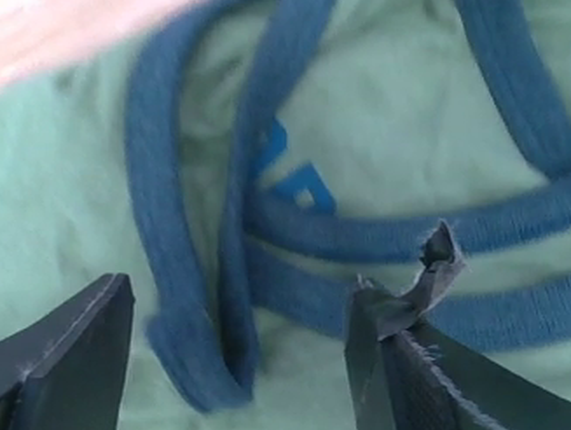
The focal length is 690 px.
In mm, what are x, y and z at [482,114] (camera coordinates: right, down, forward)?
(60, -31, 212)

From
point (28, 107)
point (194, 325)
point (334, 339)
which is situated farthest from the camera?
point (28, 107)

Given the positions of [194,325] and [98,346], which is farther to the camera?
[194,325]

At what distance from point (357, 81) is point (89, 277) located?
11.1 cm

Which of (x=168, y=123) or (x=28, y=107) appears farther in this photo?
(x=28, y=107)

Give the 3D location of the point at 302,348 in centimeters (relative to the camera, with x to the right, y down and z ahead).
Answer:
(0.5, 4.3, 22.0)

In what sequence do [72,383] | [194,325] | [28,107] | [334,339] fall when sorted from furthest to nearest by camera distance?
[28,107]
[334,339]
[194,325]
[72,383]

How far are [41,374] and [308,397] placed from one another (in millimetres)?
141

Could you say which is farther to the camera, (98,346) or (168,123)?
(168,123)

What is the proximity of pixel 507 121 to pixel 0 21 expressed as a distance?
7.46 inches

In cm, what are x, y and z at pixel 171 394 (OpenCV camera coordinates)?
(-3.9, 6.0, 22.9)

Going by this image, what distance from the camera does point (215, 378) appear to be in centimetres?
19.6

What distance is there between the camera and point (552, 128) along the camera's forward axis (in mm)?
204

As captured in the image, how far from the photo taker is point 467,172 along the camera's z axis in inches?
8.35

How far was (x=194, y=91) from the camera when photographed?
0.23 m

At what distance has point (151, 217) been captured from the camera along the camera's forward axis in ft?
0.66

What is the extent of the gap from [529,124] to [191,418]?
142 mm

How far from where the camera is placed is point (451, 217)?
0.21 m

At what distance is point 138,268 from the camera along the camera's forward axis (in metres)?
0.23

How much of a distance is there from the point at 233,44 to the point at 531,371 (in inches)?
5.38

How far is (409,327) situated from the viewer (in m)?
0.11

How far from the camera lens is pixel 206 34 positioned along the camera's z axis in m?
0.22

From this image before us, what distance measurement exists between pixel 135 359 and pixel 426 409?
0.521ft
